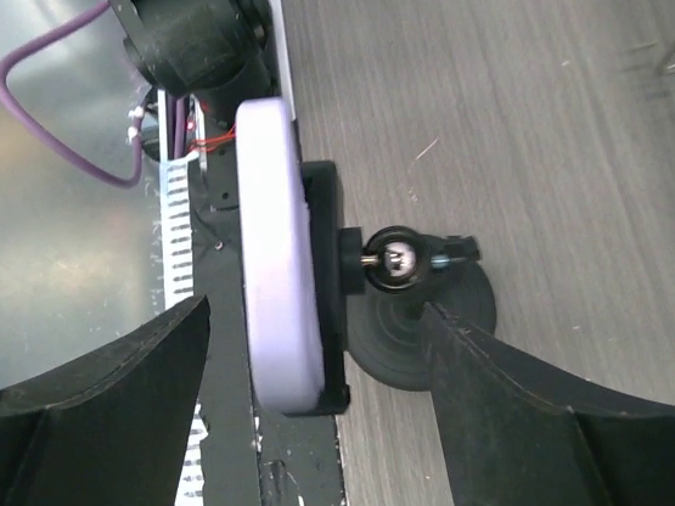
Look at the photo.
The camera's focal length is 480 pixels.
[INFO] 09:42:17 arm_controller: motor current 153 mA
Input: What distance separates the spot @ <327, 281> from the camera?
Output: 0.162 metres
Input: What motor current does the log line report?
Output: The log line reports a motor current of 153 mA.
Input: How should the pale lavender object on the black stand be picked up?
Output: Grip its sides gently and lift slowly.
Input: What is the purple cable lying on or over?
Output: The purple cable is over the shiny metal surface on the left.
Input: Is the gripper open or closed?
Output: It is open.
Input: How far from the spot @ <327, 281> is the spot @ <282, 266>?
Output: 0.063 metres
